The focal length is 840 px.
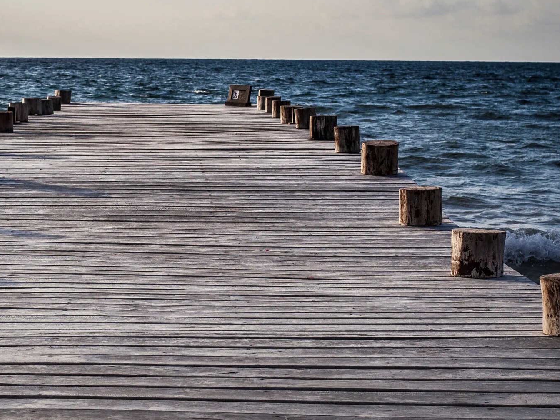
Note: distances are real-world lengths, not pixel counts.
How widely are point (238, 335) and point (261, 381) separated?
680 millimetres

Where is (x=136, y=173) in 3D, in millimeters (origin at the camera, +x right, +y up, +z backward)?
(-1736, 444, -10015)

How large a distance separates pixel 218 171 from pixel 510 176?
1351 centimetres

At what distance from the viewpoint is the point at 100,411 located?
11.9 feet

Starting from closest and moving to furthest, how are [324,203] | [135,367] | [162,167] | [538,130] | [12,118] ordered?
[135,367], [324,203], [162,167], [12,118], [538,130]

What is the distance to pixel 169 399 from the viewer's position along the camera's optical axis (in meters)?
3.79

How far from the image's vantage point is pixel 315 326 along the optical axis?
494cm

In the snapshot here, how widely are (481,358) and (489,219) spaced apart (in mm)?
11969

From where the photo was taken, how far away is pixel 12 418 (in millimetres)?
3495

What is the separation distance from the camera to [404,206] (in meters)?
7.80

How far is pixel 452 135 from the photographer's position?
1245 inches

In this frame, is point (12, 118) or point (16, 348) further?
point (12, 118)

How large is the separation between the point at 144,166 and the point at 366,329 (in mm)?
6148

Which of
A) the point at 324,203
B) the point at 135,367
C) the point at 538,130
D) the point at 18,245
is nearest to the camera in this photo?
the point at 135,367

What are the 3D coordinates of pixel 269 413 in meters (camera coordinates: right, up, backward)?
(-0.05, -0.88, -3.71)

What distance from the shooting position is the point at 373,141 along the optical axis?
9986mm

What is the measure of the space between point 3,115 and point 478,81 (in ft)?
223

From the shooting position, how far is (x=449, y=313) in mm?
5322

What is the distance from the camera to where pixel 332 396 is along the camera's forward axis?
3.95m

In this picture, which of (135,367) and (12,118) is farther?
(12,118)

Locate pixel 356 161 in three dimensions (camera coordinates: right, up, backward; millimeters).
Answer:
(975, 633, -11221)

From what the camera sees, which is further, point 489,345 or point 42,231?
point 42,231

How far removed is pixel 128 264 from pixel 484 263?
2.54 metres
